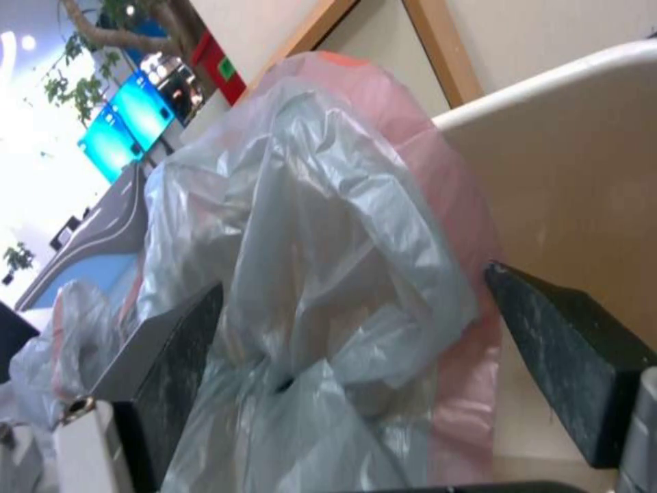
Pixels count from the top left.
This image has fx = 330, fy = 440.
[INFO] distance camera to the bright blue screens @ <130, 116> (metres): 5.7
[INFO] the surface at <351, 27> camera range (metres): 0.3
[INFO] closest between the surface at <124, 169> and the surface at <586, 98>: surface at <586, 98>
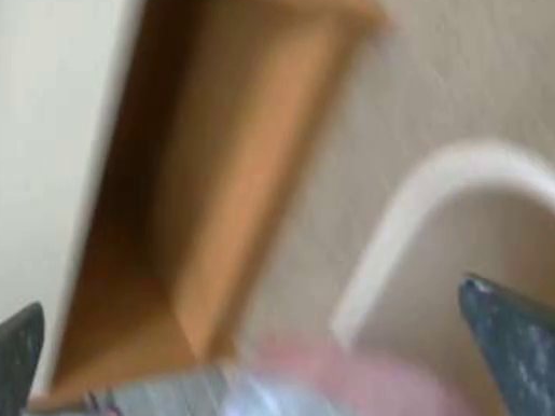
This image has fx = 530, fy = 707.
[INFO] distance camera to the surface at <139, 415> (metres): 0.9
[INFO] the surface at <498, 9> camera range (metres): 0.5
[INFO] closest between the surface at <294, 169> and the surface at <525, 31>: surface at <525, 31>
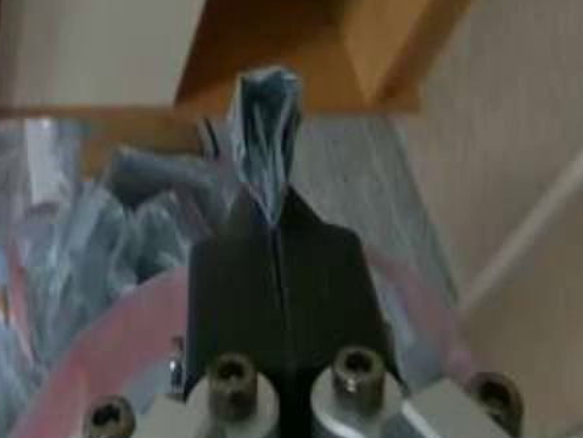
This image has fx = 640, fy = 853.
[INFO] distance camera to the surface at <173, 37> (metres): 0.5
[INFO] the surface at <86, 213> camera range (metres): 1.0
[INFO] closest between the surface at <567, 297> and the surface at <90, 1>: surface at <90, 1>
